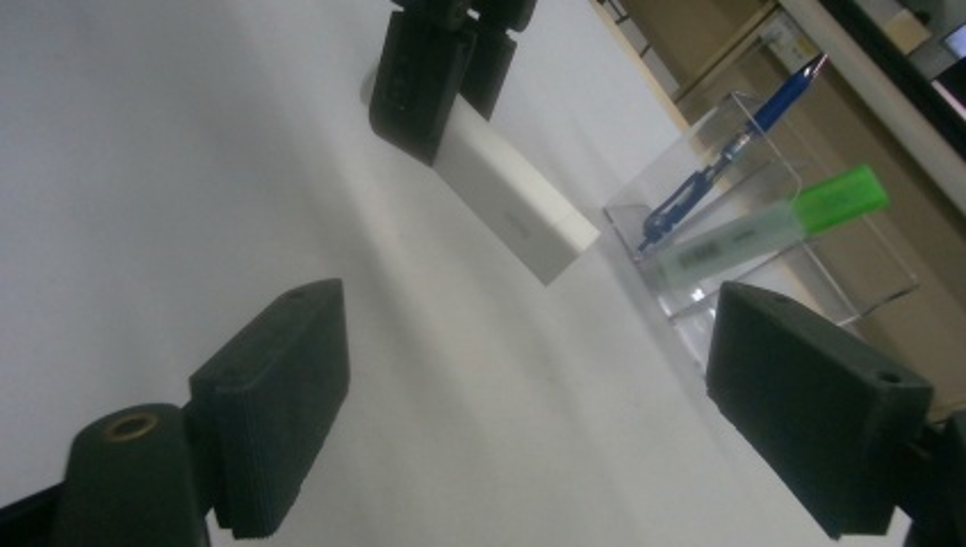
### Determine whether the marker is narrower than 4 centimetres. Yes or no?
yes

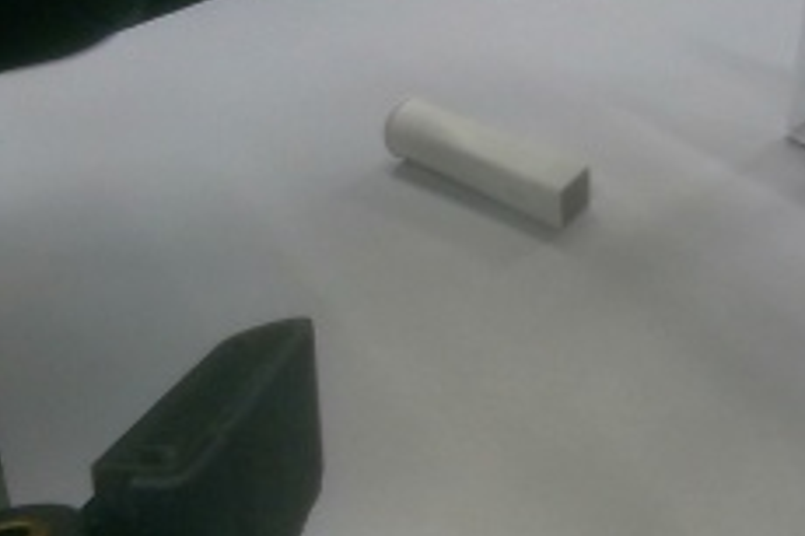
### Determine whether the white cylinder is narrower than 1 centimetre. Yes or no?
no

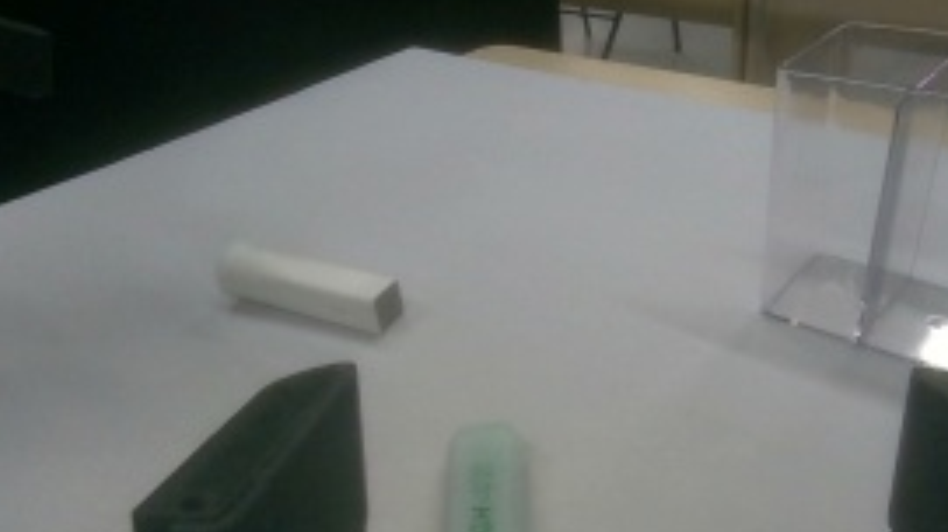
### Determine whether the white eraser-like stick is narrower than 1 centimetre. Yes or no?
no

